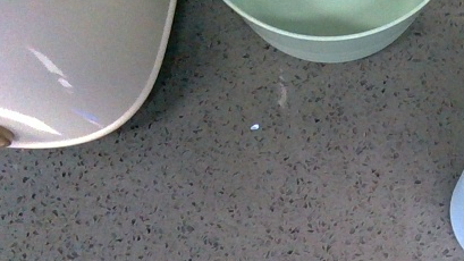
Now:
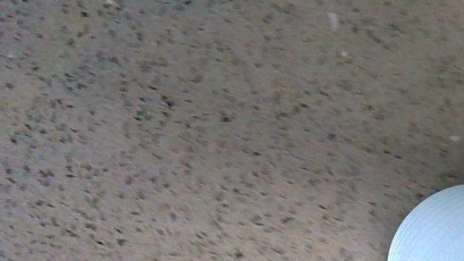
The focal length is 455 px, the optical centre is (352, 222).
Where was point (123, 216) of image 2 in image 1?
[349, 258]
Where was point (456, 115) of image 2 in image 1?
out of view
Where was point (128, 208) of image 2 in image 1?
[353, 252]
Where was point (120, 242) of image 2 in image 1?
out of view
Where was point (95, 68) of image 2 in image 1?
[325, 155]
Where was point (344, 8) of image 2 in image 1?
out of view
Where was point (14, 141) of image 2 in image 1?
[271, 210]
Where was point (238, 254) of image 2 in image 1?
out of view
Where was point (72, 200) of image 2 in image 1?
[312, 249]
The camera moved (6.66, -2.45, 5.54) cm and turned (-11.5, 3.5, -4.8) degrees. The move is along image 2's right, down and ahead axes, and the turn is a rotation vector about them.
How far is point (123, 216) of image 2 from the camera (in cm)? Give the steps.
Same point in image 1: (349, 258)
Lens distortion: small
Without the rotation = (349, 258) rotated by (11.5, -3.5, 4.8) degrees = (322, 165)
Shift in x = 322 - 123 = 199 px
Pixels from centre = 322 - 352 = -30 px
Depth = (focal length × move right - pixels from centre × move ahead) / shift = (455 × 6.66 - (-30) × 5.54) / 199 = (3030.3 - (-166.2)) / 199 = 3196.5 / 199 = 16.1 cm
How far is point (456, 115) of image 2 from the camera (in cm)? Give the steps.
Same point in image 1: out of view, so can't triangulate
Depth ≈ 16.8 cm
